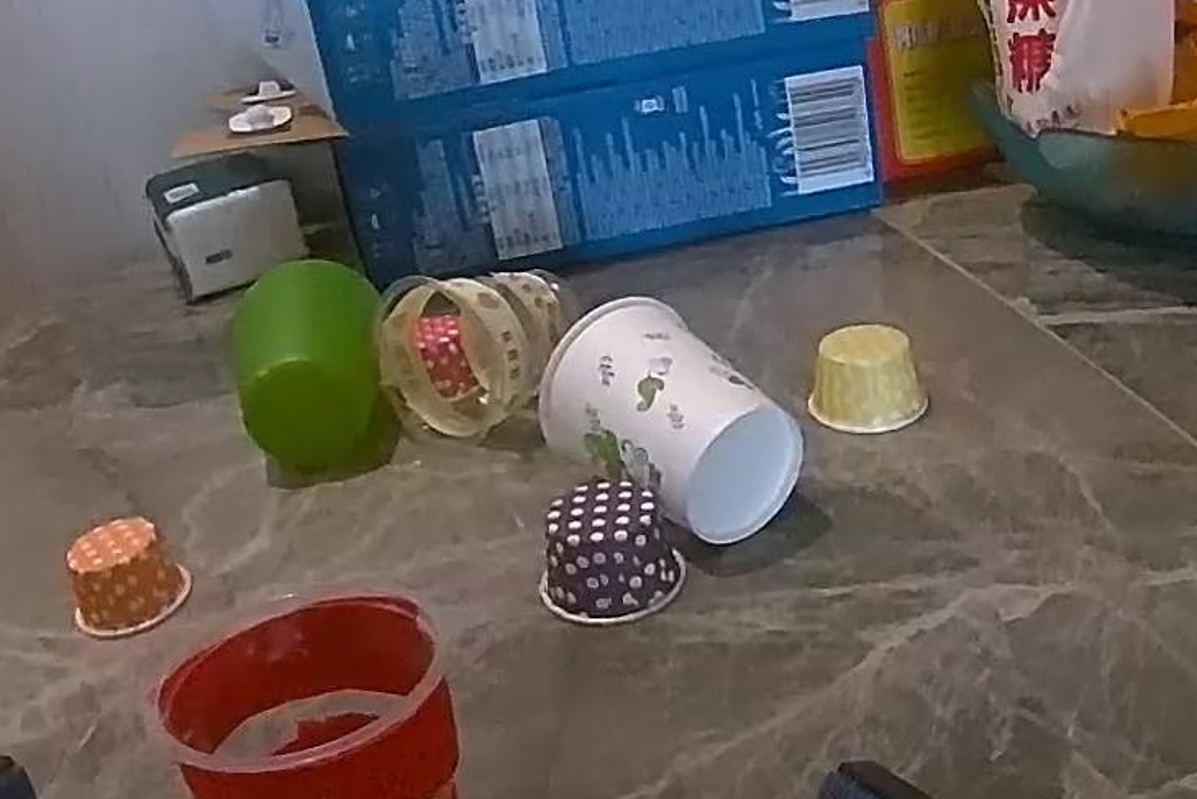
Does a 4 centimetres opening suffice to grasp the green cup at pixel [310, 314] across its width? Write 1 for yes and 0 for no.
0
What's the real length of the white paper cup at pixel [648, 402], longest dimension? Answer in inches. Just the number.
3.8
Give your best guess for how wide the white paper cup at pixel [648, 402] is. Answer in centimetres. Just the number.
5.2
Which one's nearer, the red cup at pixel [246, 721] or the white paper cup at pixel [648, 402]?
red cup
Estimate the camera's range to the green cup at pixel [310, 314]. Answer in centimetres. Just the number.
53.5
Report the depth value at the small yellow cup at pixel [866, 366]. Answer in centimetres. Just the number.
45.1
